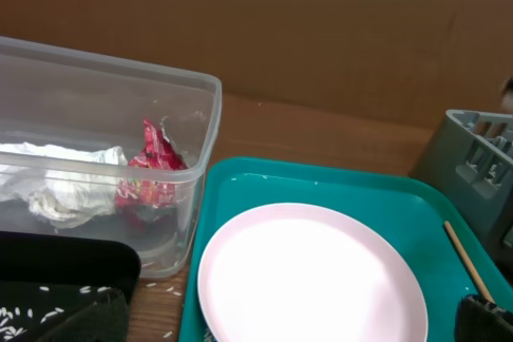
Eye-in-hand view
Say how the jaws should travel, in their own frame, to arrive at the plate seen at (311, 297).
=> 1.6 centimetres right; 13.5 centimetres down; 14.4 centimetres forward
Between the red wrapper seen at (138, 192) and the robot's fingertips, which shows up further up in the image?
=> The red wrapper seen at (138, 192)
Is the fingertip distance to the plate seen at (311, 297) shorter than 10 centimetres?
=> No
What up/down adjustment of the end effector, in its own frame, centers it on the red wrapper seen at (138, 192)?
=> 3.0 centimetres down
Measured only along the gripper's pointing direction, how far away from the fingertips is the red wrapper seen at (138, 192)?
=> Approx. 12.9 centimetres
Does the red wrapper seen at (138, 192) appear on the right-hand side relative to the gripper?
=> No
